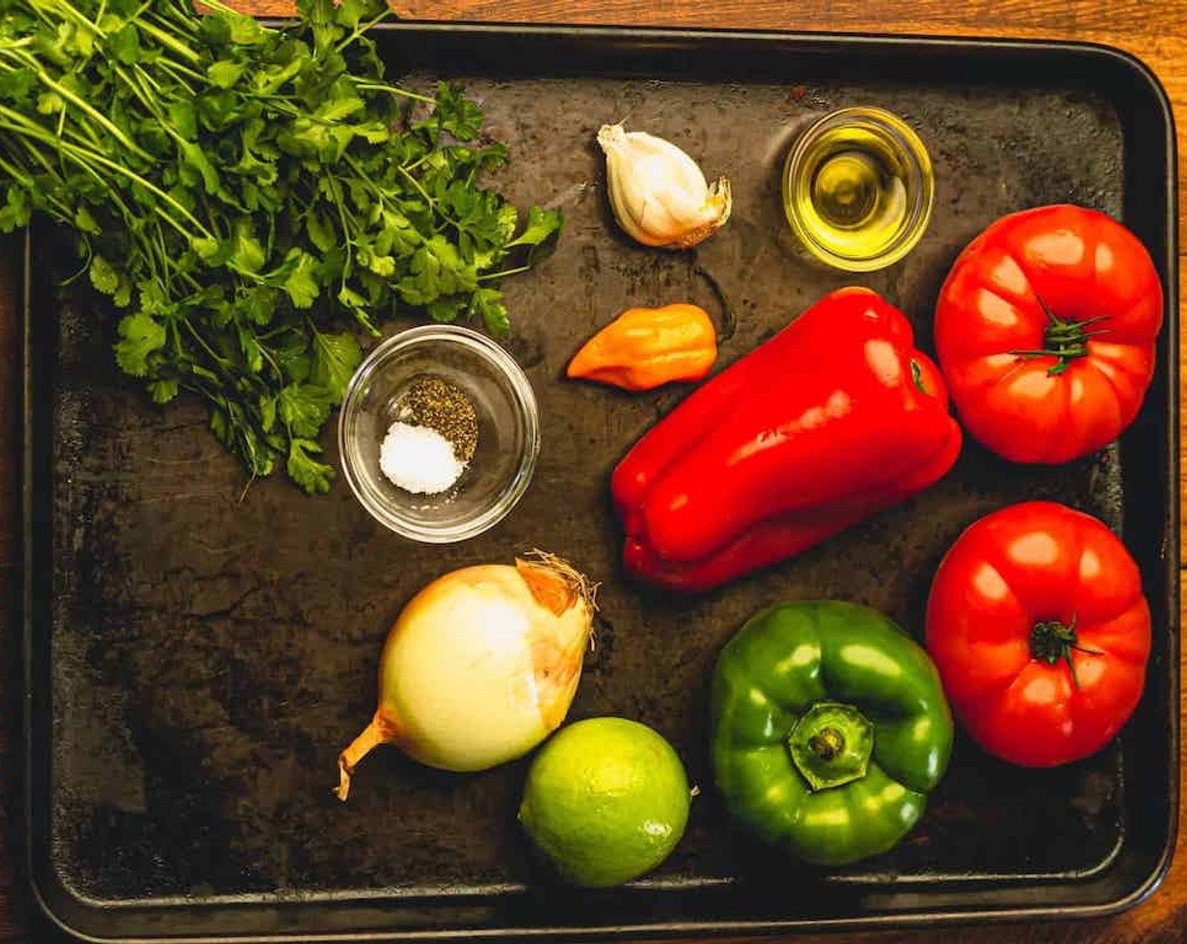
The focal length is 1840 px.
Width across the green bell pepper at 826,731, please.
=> The green bell pepper at 826,731: about 8.1 centimetres.
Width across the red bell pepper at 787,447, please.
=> The red bell pepper at 787,447: about 6.7 centimetres.
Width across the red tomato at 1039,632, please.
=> The red tomato at 1039,632: about 7.6 centimetres.
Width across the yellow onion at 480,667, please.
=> The yellow onion at 480,667: about 6.5 centimetres.
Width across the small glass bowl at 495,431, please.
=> The small glass bowl at 495,431: about 7.1 centimetres.
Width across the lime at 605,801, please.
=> The lime at 605,801: about 5.6 centimetres.
